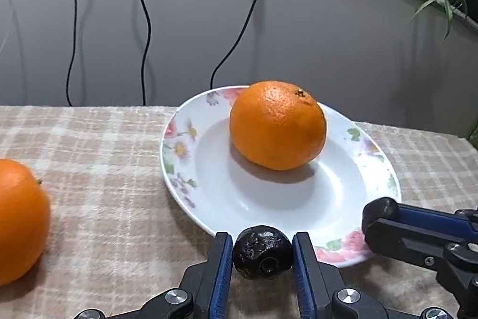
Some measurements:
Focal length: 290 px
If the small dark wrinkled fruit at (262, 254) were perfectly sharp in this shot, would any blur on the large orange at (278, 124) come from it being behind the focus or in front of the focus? Behind the focus.
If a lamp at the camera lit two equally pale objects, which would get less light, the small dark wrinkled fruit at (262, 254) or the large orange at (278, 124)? The large orange.
